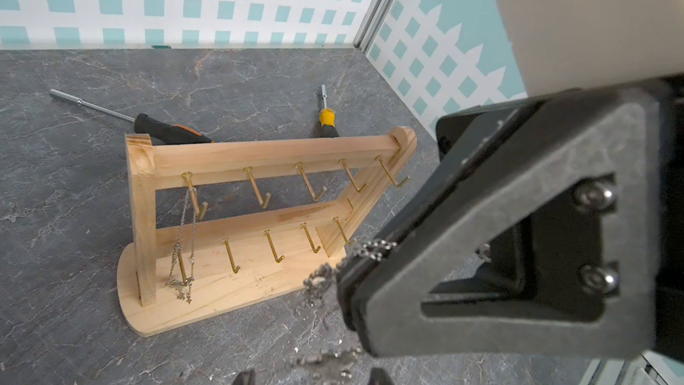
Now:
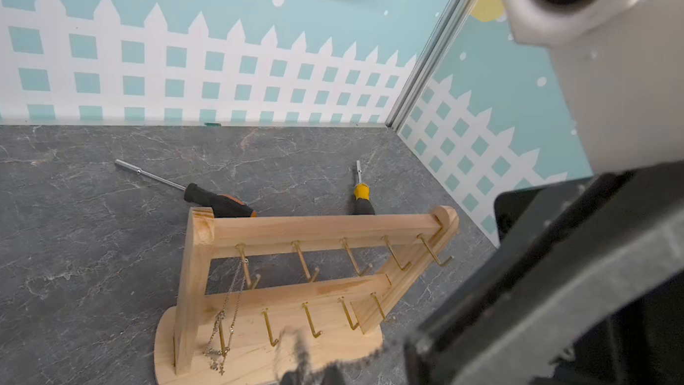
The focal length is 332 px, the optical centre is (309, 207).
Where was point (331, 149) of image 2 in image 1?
[295, 72]
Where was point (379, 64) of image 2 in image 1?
out of view
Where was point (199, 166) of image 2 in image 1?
[149, 95]
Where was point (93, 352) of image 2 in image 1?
[52, 291]
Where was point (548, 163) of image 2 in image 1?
[511, 82]
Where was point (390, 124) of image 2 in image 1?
[358, 45]
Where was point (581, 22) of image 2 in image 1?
moved
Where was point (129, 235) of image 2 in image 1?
[77, 173]
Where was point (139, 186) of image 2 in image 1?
[82, 118]
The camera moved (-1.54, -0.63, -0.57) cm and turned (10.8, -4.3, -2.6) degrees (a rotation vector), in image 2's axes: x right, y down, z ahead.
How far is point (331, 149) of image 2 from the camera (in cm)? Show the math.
Match in image 1: (295, 72)
Lens distortion: small, but non-square pixels can throw off triangulation
Depth by eye ≈ 66.9 cm
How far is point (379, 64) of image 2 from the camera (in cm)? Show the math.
Match in image 1: out of view, so can't triangulate
Depth by eye ≈ 73.7 cm
